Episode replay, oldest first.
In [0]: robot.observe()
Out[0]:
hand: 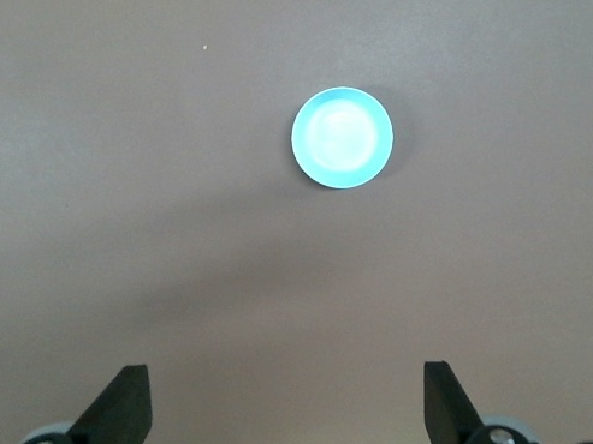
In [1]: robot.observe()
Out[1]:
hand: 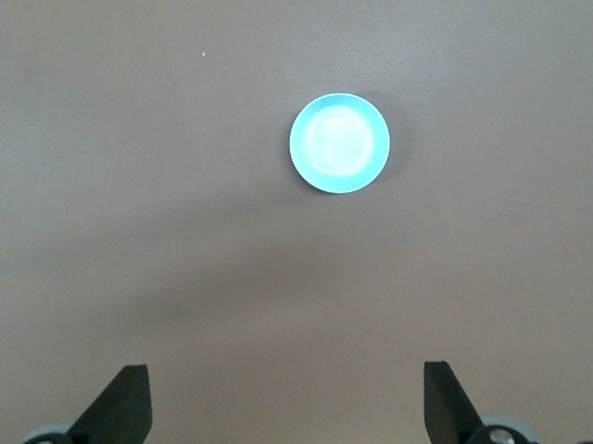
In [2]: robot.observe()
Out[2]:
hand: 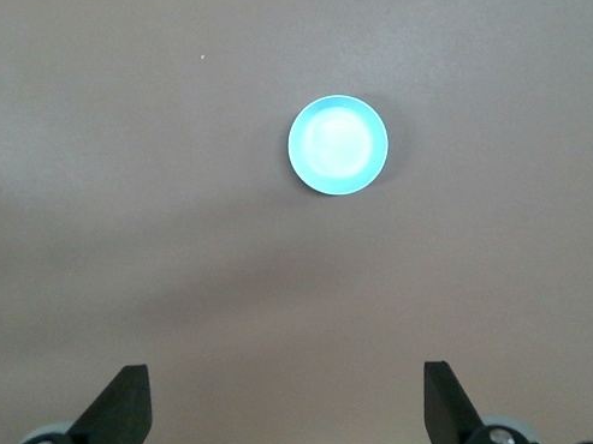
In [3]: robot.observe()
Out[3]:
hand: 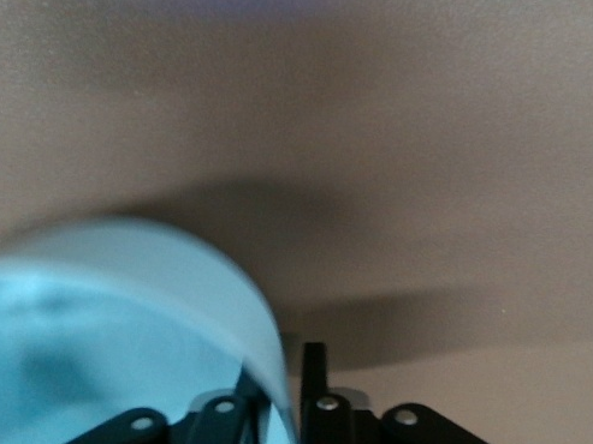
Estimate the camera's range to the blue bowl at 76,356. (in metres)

0.168 m.

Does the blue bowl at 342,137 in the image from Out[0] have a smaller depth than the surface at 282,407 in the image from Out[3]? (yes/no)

No.

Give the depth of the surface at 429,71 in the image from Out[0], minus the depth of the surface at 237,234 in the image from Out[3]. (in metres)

0.415 m.

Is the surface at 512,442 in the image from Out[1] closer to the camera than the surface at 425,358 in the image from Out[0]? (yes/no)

Yes.

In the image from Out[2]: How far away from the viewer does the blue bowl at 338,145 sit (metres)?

0.595 m.

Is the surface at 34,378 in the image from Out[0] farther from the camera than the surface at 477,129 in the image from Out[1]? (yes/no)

Yes.

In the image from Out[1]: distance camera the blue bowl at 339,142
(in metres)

0.592 m.

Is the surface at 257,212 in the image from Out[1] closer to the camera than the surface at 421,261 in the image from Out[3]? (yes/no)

No.

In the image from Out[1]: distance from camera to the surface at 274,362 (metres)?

0.673 m.

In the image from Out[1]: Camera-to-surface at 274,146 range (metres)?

0.604 m.

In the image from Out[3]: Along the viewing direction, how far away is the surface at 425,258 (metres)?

0.151 m.

